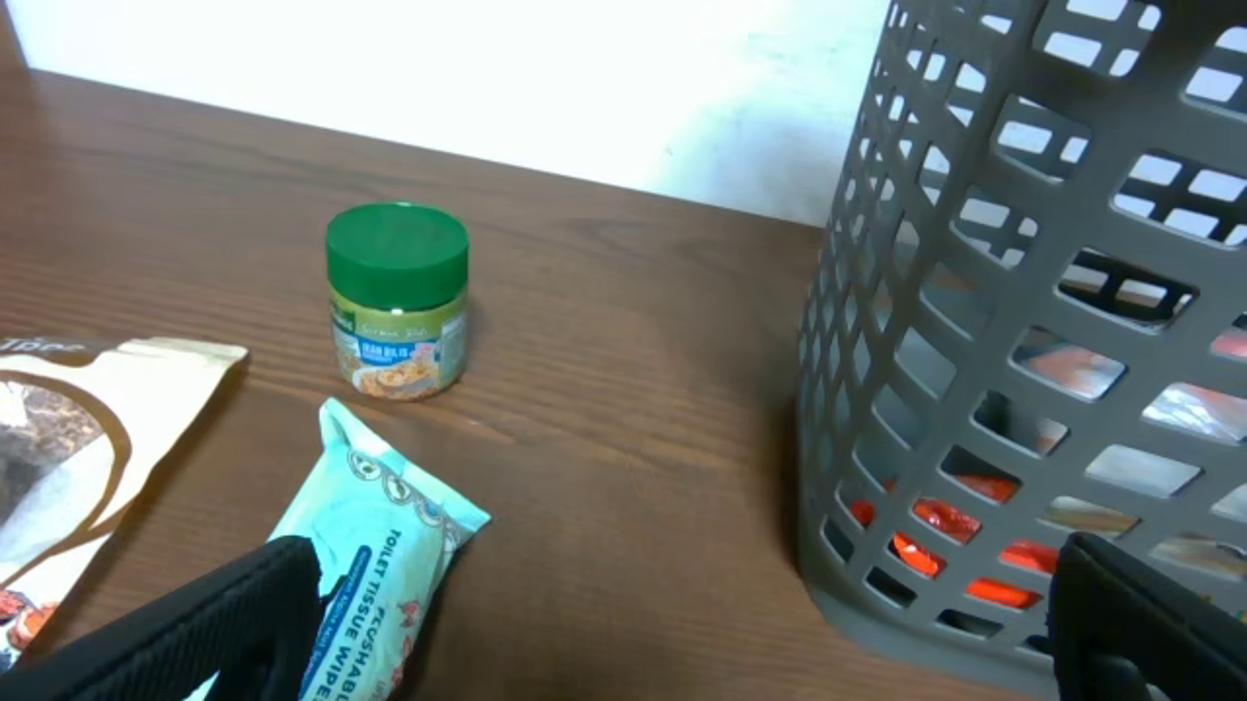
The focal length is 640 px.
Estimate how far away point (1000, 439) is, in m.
0.18
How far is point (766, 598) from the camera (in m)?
0.28
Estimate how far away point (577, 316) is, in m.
0.43
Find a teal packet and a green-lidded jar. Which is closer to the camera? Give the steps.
Teal packet: at (386, 522), depth ≈ 22.5 cm
Green-lidded jar: at (396, 244), depth ≈ 29.6 cm
Depths: 22.5 < 29.6
Closer to the camera: teal packet
